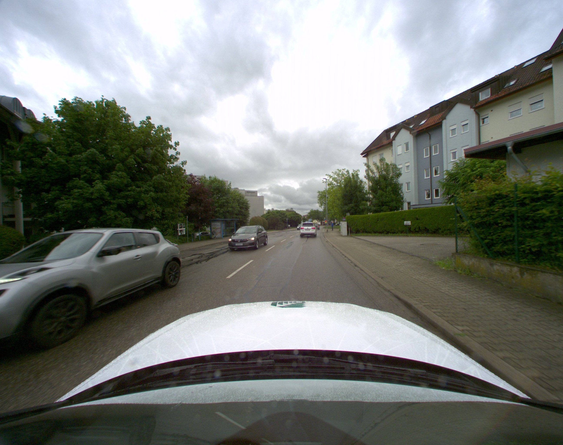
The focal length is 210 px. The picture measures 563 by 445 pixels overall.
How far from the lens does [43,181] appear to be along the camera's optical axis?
9.57 metres

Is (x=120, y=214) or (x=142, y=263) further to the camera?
(x=120, y=214)

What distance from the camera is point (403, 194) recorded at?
30627 millimetres

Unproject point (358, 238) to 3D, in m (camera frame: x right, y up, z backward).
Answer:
(6.05, -1.43, -17.55)

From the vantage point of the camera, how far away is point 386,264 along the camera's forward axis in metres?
7.32

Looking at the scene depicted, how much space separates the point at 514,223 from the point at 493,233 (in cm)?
84

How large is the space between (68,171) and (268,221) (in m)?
41.0

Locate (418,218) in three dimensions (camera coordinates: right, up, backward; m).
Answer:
(10.63, 0.19, -16.87)

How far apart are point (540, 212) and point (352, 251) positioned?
7262mm

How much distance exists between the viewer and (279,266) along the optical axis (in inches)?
297

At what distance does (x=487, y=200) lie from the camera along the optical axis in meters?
5.10

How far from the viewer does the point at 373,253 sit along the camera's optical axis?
9.62 metres

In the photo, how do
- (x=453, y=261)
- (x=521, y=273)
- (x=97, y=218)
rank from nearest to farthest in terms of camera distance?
(x=521, y=273) → (x=453, y=261) → (x=97, y=218)

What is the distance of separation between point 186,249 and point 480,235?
772cm

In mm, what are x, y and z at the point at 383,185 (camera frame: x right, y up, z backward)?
(11954, 4337, -25672)

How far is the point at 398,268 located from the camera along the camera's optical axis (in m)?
6.57

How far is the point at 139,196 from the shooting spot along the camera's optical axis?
39.3ft

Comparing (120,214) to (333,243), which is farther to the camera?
(333,243)

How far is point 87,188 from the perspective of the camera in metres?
9.59

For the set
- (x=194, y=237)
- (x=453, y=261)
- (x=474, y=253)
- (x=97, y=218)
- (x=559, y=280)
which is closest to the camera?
(x=559, y=280)

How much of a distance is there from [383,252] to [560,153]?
243 inches

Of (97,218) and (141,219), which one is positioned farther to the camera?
(141,219)

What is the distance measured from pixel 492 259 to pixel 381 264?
301 cm
